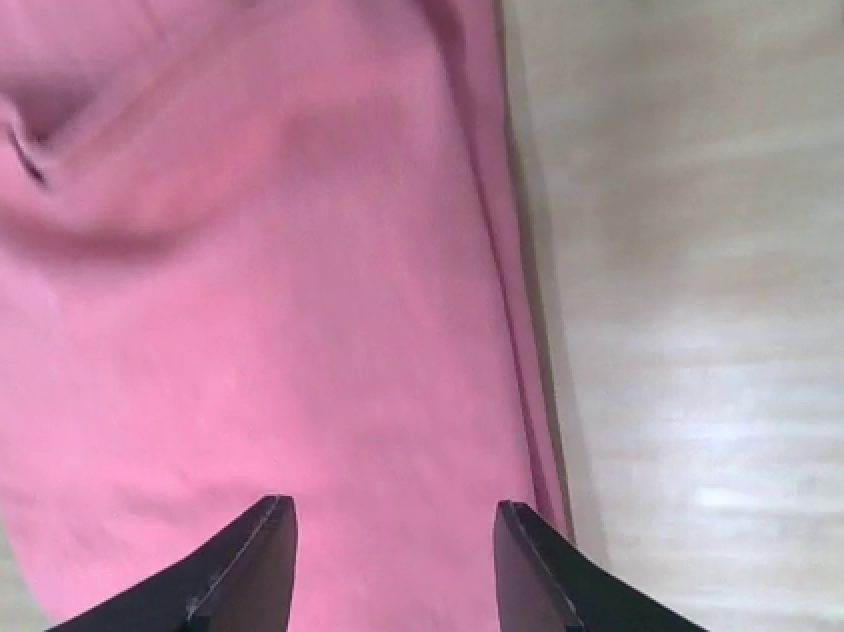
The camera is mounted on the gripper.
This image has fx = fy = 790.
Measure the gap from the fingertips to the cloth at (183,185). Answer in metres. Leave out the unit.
0.139
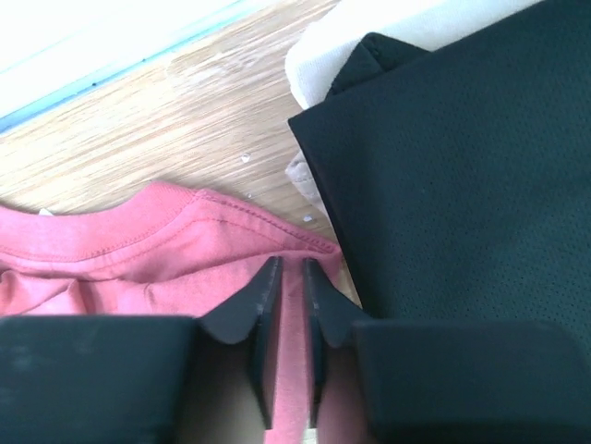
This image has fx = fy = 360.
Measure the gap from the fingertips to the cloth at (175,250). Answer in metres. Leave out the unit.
0.055
